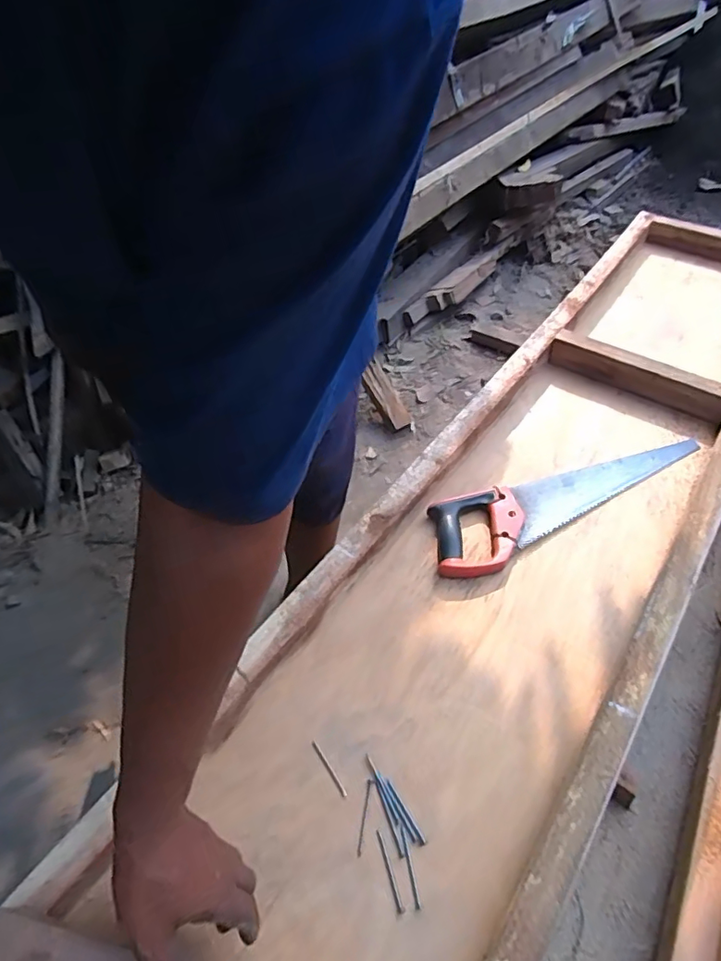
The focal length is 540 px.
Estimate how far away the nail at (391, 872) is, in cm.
52.5
